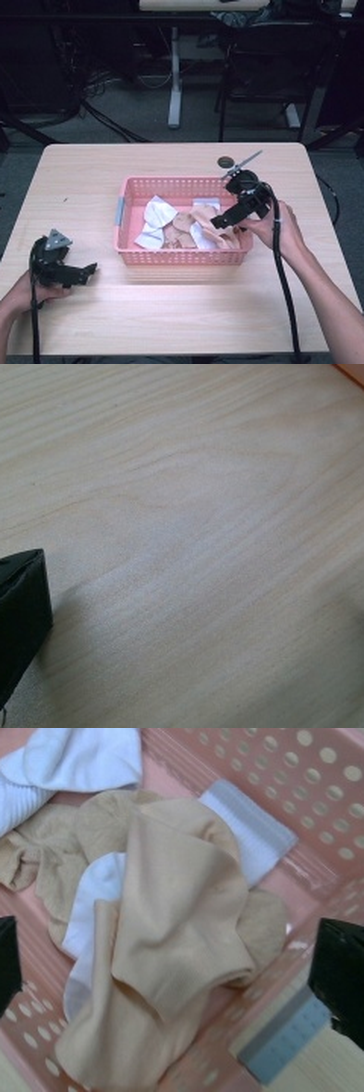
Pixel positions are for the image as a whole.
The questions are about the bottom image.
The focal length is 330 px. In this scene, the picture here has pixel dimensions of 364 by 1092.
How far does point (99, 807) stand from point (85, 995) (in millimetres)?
125

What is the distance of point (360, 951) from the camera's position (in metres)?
0.080

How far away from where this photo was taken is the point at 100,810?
0.219 metres

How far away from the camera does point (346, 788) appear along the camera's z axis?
0.184 metres

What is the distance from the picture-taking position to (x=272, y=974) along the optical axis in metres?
0.191

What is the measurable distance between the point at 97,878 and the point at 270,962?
4.55 inches

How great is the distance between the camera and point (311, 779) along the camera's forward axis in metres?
0.195

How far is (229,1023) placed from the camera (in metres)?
0.178

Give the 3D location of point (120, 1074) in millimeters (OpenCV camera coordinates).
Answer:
(-29, 77, 152)

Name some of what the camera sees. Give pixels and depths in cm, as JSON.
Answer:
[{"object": "beige sock", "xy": [170, 916], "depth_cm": 16.4}]

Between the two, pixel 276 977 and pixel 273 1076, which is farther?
pixel 276 977

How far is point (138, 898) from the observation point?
0.537 ft

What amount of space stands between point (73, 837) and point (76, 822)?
0.011 m

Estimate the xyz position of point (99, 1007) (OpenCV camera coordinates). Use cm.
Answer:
(-3.8, 4.4, 14.6)

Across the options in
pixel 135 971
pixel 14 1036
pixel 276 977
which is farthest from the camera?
pixel 276 977

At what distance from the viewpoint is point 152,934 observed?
0.530ft

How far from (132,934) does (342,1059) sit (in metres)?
0.151

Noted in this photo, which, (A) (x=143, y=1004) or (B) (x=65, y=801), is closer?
(A) (x=143, y=1004)
